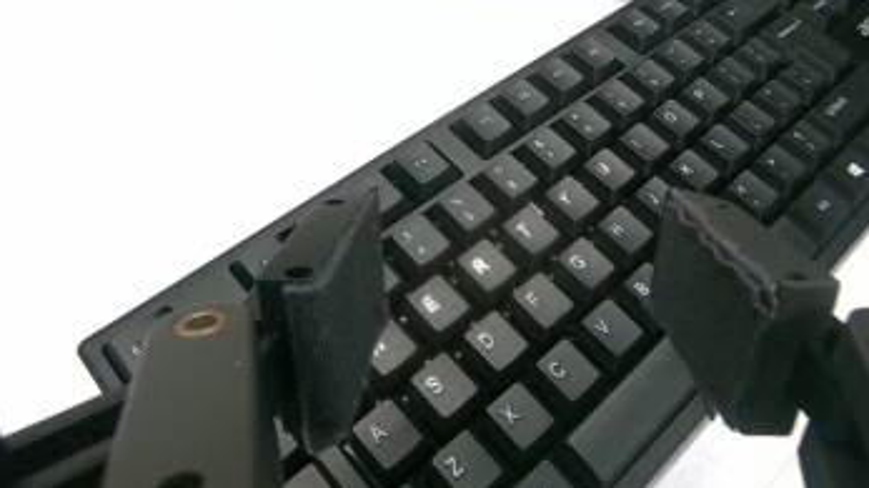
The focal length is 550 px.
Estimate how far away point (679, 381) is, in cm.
15.2
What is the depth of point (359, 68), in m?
0.225
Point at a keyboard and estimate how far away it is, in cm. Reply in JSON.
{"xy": [772, 93], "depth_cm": 20.6}
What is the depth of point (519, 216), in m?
0.169
